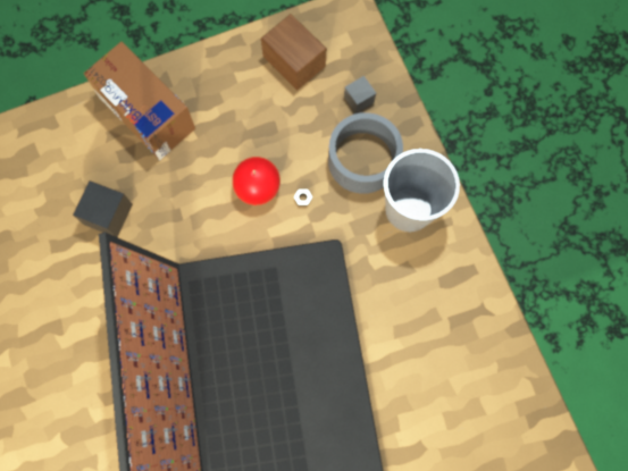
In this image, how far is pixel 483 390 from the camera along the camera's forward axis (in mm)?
868

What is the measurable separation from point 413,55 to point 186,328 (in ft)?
3.380

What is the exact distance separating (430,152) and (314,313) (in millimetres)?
238

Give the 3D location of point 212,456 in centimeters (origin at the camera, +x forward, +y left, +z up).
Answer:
(83.2, 11.8, -25.9)

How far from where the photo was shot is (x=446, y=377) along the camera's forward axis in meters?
0.871

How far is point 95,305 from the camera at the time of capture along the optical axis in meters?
0.886

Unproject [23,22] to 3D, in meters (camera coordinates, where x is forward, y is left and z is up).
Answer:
(1.677, 0.705, 0.518)

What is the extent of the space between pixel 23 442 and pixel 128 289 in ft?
0.902

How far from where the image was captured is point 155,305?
78.9 centimetres

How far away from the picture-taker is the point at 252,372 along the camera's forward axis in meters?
0.856

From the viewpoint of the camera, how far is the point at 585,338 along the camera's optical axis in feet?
4.947

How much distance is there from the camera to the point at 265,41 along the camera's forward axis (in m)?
0.921

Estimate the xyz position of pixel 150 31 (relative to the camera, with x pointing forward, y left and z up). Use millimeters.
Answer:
(1673, 390, 488)

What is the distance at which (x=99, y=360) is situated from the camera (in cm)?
87.0

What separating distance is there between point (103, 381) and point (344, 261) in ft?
1.089

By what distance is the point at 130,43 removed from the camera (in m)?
1.664
